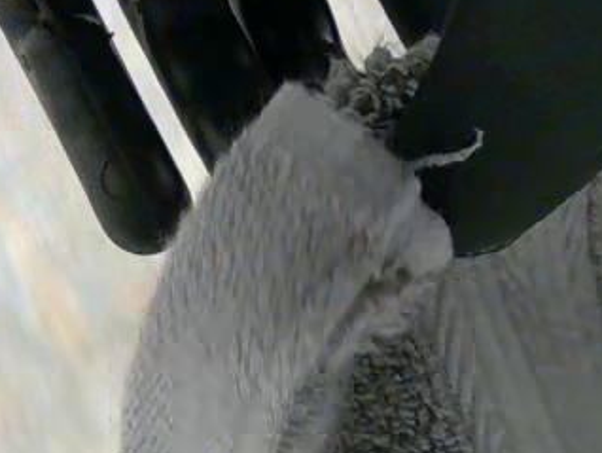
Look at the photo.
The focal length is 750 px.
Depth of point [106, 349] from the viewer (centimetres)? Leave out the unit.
54.5
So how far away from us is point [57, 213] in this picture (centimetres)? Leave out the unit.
55.5
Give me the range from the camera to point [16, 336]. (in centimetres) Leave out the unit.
54.4
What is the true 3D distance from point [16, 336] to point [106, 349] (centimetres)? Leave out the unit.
6.4
